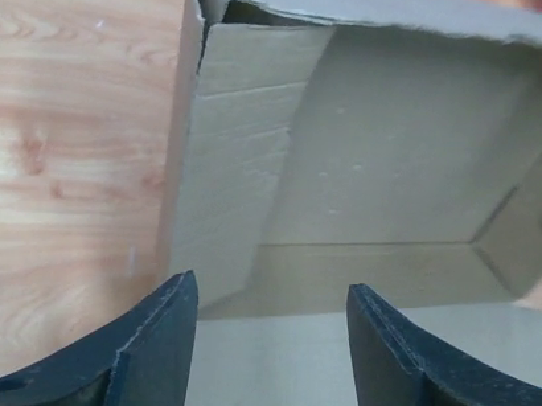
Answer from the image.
- Relative to the camera, is pixel 230,385 nearer than pixel 450,258? Return a boolean.
- True
- Tell me how far into the scene pixel 394,155 sits, measured from the camera. (in inches) No need to be exact. Use a full sentence.
- Pixel 394,155 is at a depth of 13 inches.
- From where the camera sits, does pixel 239,257 lie nearer than pixel 42,151? Return a boolean.
- True
- How much distance separates the camera from pixel 443,94? (in inches) No need to be exact. Use a full sentence.
- Pixel 443,94 lies at roughly 12 inches from the camera.
- Guess how far pixel 503,361 is from the lens. (in inches) No need to be exact. Use a full sentence.
- The camera's distance to pixel 503,361 comes out to 15 inches.
- Measure the straight-line distance from pixel 443,94 to pixel 394,155. (in inches) No need to be exact. Use a full sentence.
- In the real scene, pixel 443,94 and pixel 394,155 are separated by 2 inches, point to point.
- How much distance lies between pixel 450,258 and pixel 239,257, point to point? (in inches) No need to be exact. Use a full sentence.
- The direct distance between pixel 450,258 and pixel 239,257 works out to 7 inches.
